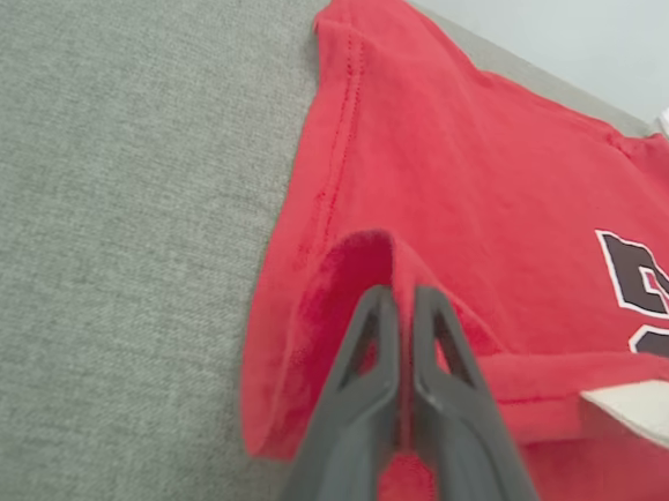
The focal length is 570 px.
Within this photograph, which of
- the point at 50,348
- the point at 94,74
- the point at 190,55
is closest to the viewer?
the point at 50,348

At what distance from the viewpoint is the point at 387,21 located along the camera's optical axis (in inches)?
10.43

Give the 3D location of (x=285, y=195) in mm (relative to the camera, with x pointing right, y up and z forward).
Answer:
(-15, 17, 180)

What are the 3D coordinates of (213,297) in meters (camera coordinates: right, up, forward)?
(-0.031, -0.012, 0.148)

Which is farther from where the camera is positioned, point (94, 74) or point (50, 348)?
point (94, 74)

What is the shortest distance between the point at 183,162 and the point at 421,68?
4.84 inches

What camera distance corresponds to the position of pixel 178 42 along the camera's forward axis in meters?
0.21

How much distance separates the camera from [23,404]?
0.384 ft

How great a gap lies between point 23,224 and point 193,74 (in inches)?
3.31

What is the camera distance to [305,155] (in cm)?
19.3

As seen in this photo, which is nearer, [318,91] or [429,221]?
[429,221]

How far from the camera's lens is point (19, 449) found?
11.2cm

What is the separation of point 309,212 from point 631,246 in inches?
6.75

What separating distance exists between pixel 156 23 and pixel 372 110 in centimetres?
8.4

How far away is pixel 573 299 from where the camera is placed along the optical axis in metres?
0.21

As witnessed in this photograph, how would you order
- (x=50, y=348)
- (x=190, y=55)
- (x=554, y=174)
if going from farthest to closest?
(x=554, y=174) → (x=190, y=55) → (x=50, y=348)

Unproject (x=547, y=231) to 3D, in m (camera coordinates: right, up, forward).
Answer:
(0.092, 0.009, 0.233)

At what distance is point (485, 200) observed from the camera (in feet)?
0.74

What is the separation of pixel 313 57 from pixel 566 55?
434 millimetres

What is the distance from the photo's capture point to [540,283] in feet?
0.69

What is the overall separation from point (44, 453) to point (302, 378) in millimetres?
55

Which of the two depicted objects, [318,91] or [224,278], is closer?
[224,278]

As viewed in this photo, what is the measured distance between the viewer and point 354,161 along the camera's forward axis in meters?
0.20
